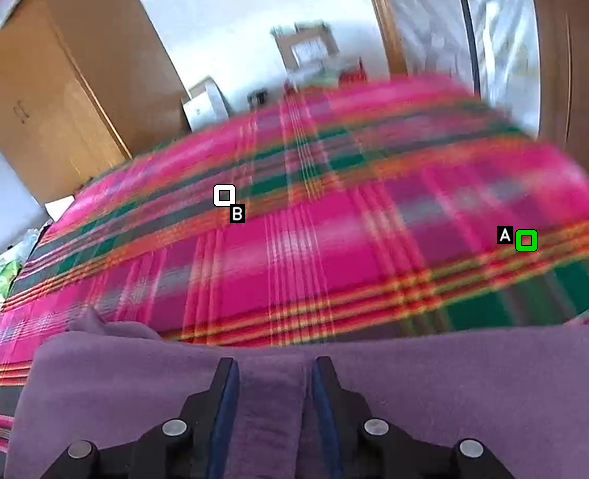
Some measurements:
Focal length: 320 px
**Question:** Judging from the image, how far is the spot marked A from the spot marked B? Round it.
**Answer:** about 28cm

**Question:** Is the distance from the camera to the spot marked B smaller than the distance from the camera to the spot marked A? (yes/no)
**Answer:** no

